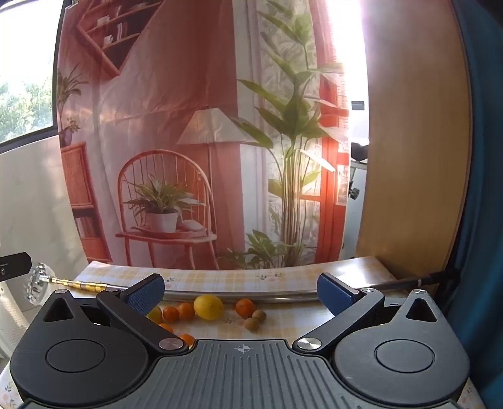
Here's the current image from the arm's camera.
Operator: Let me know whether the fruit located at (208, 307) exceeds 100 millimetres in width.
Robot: Nope.
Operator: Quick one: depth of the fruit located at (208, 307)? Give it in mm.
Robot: Around 442 millimetres.
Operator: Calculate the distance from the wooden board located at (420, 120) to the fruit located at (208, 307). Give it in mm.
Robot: Around 676 millimetres.
